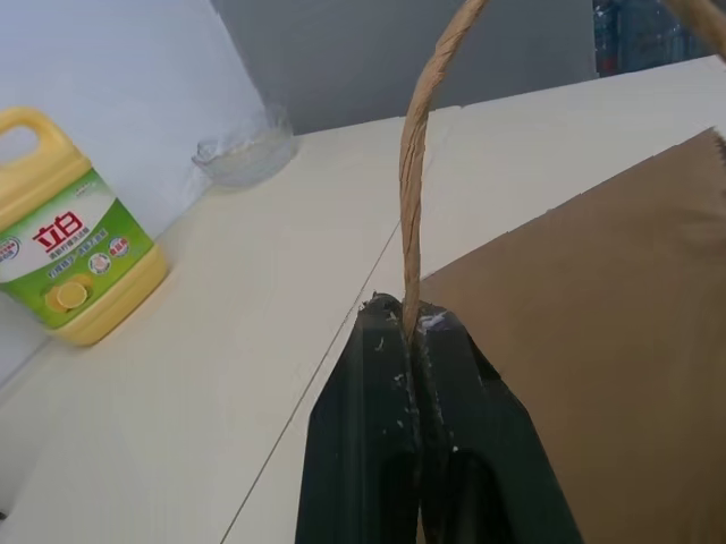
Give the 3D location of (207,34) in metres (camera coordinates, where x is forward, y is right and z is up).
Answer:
(0.712, -0.251, 0.385)

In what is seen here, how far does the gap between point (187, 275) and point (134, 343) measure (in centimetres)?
10.3

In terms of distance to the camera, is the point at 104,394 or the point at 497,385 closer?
the point at 497,385

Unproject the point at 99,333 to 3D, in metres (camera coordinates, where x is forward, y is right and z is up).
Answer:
(0.474, -0.282, -0.065)

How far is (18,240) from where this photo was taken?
1.329ft

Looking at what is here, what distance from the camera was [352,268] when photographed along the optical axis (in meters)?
0.41

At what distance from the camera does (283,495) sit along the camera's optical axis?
26.3 centimetres

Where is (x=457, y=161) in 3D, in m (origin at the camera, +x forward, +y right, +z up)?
(0.486, 0.103, 0.122)

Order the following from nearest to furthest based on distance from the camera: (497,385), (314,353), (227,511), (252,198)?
(497,385), (227,511), (314,353), (252,198)

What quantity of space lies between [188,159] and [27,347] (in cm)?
34.0

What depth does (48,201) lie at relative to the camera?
42.1 cm

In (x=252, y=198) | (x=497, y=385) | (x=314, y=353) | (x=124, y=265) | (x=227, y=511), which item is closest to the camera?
(x=497, y=385)

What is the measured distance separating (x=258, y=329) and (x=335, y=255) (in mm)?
103

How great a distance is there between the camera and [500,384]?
0.07 meters

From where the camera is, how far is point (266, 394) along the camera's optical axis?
0.33m

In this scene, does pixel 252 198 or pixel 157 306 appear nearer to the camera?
pixel 157 306

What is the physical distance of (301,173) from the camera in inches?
24.84

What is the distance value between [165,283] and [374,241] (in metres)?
0.27

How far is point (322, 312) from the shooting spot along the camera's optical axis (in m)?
0.38

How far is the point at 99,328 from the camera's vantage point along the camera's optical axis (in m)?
0.47

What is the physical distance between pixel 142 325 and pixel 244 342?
159mm

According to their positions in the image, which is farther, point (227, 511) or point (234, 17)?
point (234, 17)

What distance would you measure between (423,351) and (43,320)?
0.49 metres
